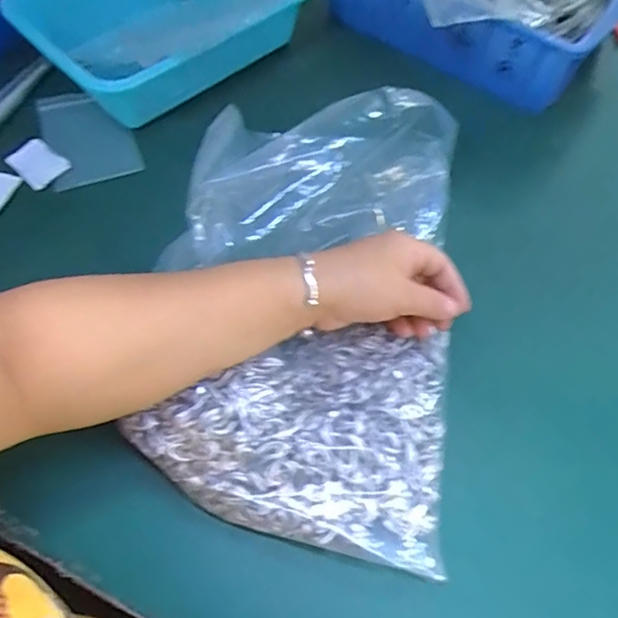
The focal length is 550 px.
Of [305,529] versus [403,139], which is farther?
[403,139]

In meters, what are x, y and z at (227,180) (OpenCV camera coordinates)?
(-0.054, -0.085, 0.360)

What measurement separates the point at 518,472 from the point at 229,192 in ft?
1.18

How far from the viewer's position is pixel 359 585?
1.643ft

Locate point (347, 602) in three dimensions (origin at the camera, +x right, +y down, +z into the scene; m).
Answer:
(0.035, 0.270, 0.504)

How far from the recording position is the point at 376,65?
61.7 cm

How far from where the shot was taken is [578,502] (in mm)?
490

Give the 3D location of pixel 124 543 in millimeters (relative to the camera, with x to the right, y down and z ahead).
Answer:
(-130, 164, 383)

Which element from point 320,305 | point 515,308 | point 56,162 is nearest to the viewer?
point 320,305

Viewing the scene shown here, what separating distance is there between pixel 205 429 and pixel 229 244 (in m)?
0.12

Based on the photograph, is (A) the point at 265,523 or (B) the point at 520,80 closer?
(A) the point at 265,523

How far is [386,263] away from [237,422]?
14.0 cm

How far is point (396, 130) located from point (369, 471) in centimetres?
24.1

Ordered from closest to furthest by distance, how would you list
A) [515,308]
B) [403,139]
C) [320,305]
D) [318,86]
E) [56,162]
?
[320,305], [403,139], [515,308], [56,162], [318,86]

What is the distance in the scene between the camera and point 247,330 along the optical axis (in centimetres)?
33.6

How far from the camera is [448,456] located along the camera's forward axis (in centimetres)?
50.2

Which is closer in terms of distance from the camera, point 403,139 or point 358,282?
point 358,282

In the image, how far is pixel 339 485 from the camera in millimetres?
349

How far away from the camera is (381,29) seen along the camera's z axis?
588 mm

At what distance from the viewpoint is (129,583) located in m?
0.38

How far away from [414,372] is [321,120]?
0.19 metres

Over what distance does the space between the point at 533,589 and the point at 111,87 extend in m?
0.61

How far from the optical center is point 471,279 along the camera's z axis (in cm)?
45.2
